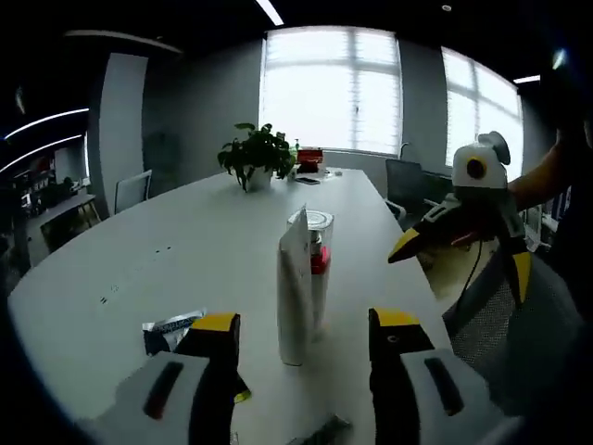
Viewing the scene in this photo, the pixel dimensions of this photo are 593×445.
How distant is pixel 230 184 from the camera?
1.06 m

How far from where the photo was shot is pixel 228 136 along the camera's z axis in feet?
7.84

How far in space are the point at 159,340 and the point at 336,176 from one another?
134.3 cm

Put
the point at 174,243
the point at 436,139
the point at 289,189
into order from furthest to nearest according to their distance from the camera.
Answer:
1. the point at 436,139
2. the point at 289,189
3. the point at 174,243

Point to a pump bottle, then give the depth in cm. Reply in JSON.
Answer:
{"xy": [318, 264], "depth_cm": 17.5}

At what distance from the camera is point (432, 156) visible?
1.97 meters

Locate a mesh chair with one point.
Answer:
(500,324)

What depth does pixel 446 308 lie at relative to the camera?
44.64 inches

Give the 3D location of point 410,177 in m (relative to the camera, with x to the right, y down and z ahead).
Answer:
(0.978, -0.396, 1.528)

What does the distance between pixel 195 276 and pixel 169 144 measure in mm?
3323

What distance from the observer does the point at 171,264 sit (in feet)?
1.15

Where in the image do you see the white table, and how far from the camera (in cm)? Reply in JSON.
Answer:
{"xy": [167, 269], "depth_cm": 33.5}

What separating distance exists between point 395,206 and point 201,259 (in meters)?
1.36

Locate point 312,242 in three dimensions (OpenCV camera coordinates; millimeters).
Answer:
(11, 19, 176)

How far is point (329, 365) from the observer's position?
186 mm

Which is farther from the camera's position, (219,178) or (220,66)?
(220,66)

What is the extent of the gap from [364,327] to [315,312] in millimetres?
97

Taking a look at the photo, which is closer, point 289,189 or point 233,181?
point 289,189

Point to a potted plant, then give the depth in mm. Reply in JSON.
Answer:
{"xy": [258, 157], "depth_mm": 841}

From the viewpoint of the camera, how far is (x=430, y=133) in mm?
1867

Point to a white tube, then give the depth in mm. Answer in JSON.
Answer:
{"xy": [293, 295], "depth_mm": 115}

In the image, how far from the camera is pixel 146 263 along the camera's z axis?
0.34m
